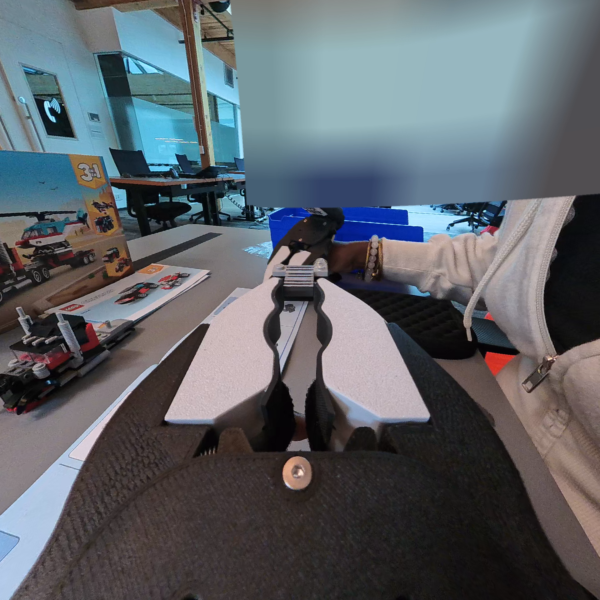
The difference in camera distance, point (87, 158) minus point (337, 423), is 28.4 centimetres.
Between point (409, 411) and point (70, 33), the distance is 632.9 centimetres.
In camera coordinates, point (96, 19) has a depth of 374.3 centimetres.
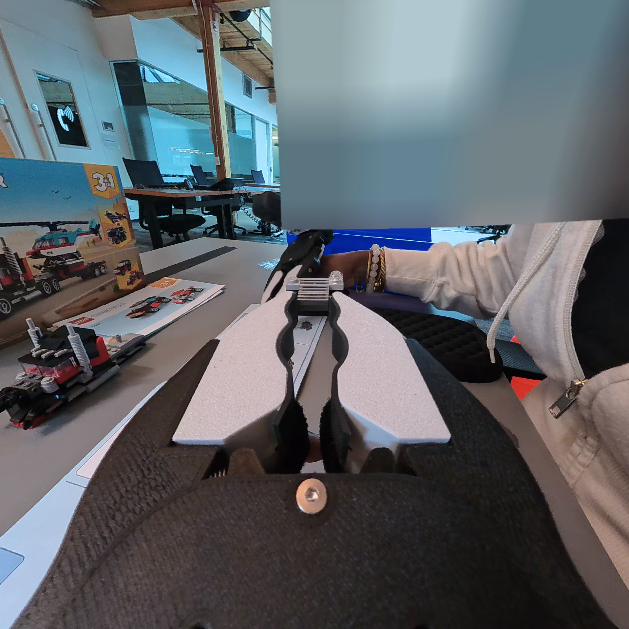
Between point (98, 250) and point (305, 524), the distance is 47.2 centimetres.
In camera coordinates, point (621, 517) has a depth of 15.2 centimetres.
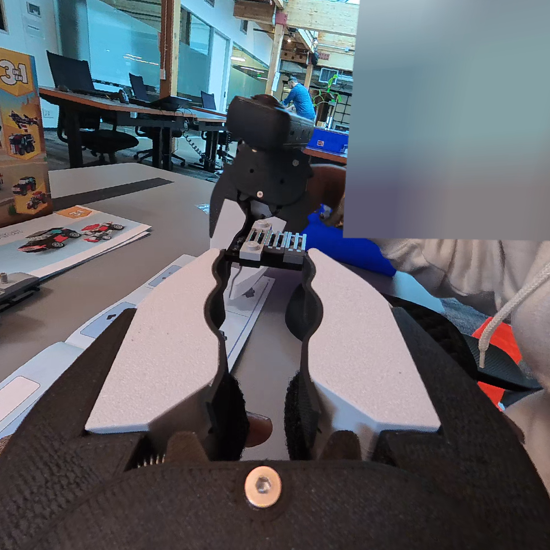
Between point (416, 290) and point (175, 371), the distance is 44.0 centimetres.
In camera coordinates, point (189, 170) has a depth of 414.4 centimetres.
